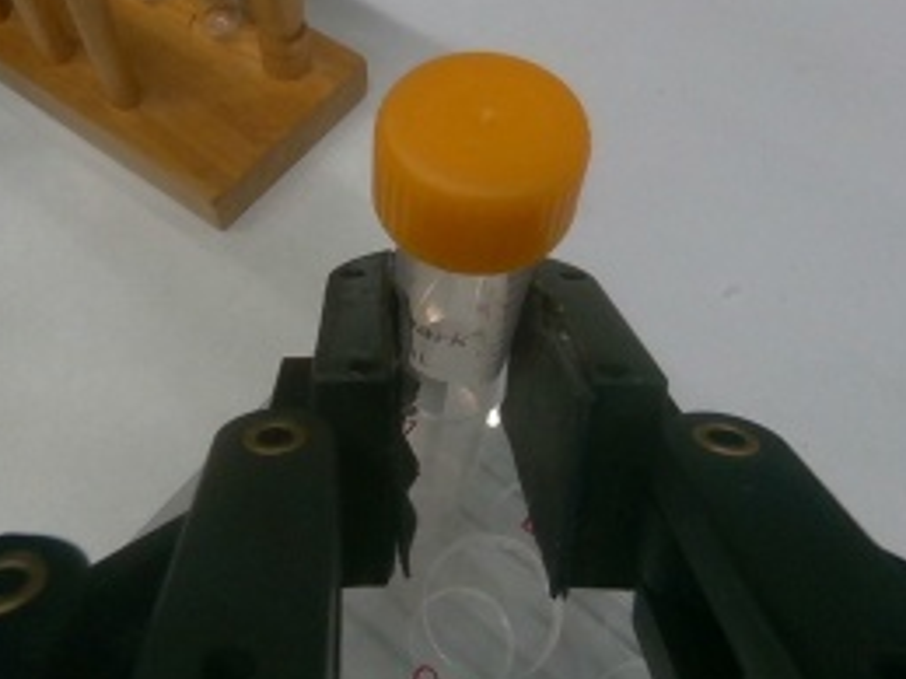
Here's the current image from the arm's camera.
camera to the wooden rack at (208, 110) distance pls
Give it in inches.
About 8.5 inches from the camera.
What's the minimum gripper opening that fits around the cap at (480, 120)? Give it in inches.
roughly 0.6 inches
Where along the depth axis is the cap at (480, 120), counting from the camera? Give it in inches.
Approximately 2.3 inches.
